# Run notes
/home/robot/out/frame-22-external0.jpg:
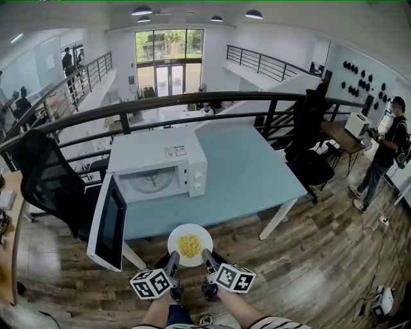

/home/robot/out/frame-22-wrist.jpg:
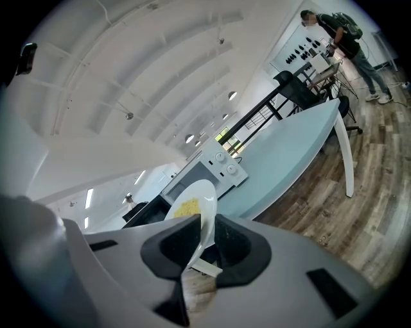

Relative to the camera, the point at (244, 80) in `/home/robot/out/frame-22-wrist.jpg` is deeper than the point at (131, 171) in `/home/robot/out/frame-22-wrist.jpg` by 178.5 cm.
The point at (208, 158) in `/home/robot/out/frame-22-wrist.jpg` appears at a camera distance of 46.3 cm.
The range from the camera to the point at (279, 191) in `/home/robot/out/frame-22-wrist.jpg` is 26.7 cm.
